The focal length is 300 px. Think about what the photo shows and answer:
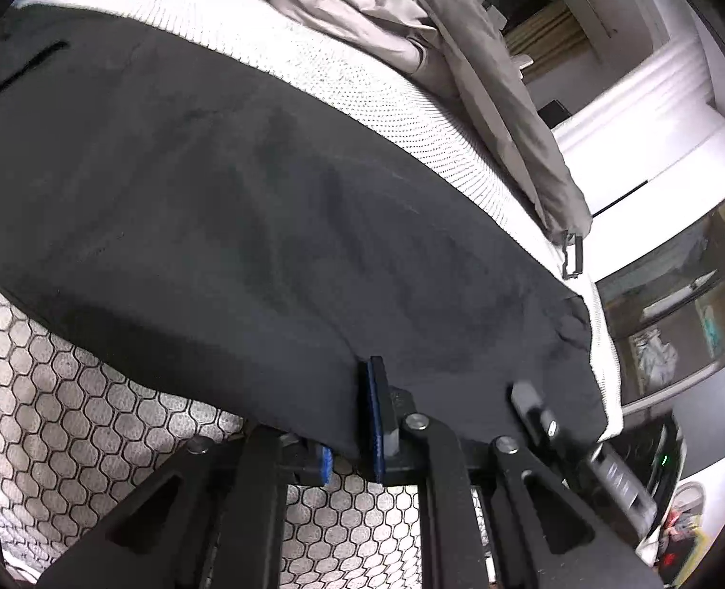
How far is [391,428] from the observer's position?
8.1 centimetres

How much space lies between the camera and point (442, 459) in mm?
66

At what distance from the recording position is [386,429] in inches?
3.18

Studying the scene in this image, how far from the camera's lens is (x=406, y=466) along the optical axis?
0.072m

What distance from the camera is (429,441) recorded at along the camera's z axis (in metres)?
0.075

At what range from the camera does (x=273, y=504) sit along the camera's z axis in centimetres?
5.0

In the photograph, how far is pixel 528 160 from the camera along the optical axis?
1.632 feet

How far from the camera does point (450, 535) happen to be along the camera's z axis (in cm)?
4.1

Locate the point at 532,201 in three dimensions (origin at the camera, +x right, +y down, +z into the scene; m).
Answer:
(0.354, -0.192, 0.514)

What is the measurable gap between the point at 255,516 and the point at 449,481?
44 mm

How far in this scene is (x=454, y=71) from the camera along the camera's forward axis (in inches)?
16.42

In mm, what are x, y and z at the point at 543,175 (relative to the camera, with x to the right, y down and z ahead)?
(394, -255, 511)

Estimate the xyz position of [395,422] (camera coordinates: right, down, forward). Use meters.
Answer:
(0.011, 0.040, 0.085)
